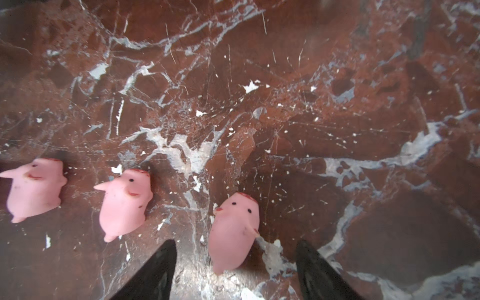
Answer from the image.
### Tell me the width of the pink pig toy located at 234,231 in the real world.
3.3 cm.

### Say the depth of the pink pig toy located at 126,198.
12.2 cm.

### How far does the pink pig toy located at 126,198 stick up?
2.7 cm.

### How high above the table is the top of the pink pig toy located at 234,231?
2.6 cm.

